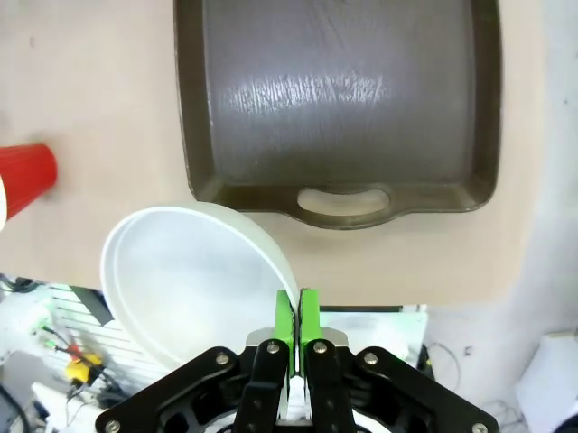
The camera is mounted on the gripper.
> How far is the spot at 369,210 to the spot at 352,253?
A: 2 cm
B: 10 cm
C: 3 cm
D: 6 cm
D: 6 cm
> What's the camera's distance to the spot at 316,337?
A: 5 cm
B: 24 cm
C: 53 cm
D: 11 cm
D: 11 cm
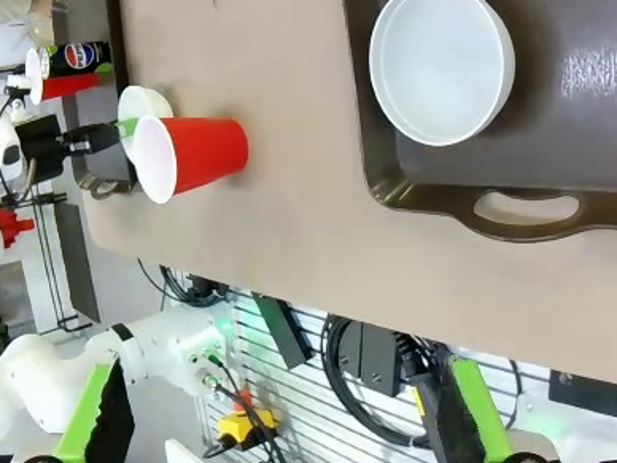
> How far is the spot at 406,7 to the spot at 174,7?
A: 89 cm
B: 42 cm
B: 42 cm
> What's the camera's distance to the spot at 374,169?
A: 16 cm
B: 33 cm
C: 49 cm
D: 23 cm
C: 49 cm
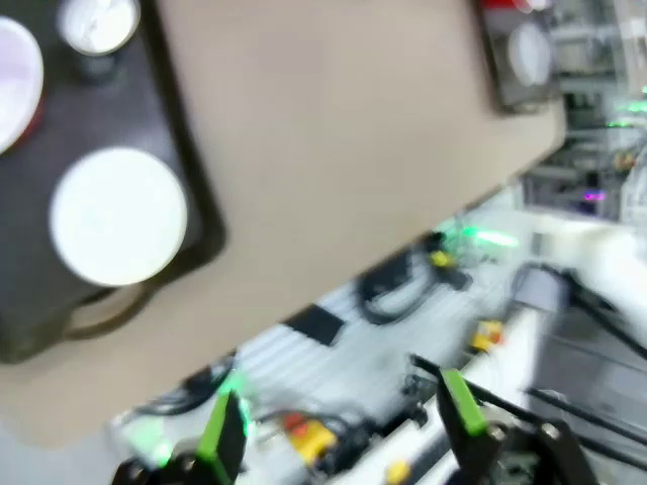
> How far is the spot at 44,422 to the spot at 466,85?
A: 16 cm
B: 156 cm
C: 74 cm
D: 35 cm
C: 74 cm
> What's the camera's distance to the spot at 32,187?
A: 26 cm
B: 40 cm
A: 26 cm
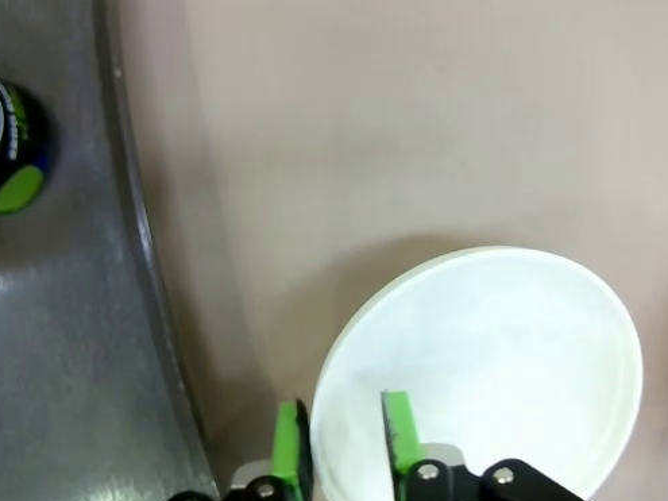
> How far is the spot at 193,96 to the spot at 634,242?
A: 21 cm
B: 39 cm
A: 21 cm
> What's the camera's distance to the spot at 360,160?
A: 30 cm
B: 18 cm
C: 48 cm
B: 18 cm
